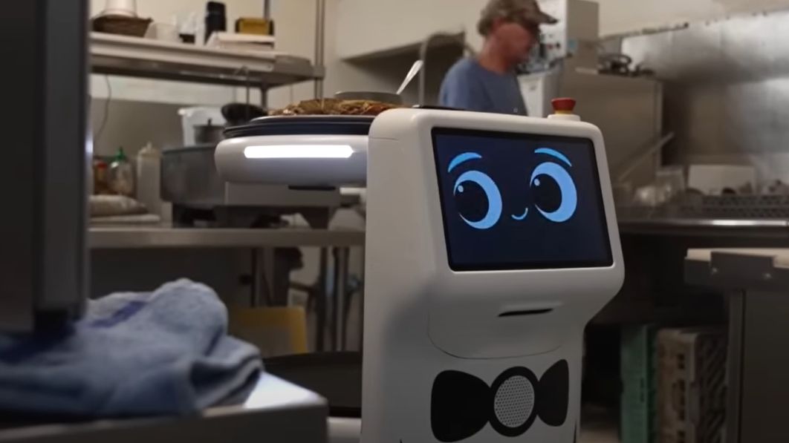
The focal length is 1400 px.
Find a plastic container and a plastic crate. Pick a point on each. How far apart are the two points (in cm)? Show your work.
Plastic container: at (148, 178), depth ~ 468.4 cm
Plastic crate: at (638, 390), depth ~ 439.9 cm
Difference in the image plane ~ 173.4 cm
Depth difference = 468.4 - 439.9 = 28.5 cm
Straight-line distance = sqrt(difference in the image plane**2 + depth difference**2) = sqrt(173.4**2 + 28.5**2) = 175.7 cm
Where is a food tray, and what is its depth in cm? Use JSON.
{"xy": [303, 125], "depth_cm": 253.8}
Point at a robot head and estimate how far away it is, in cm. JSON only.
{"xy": [491, 227], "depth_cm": 241.6}
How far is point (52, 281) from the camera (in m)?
1.870
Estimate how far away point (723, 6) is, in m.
4.907
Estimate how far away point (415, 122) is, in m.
2.369
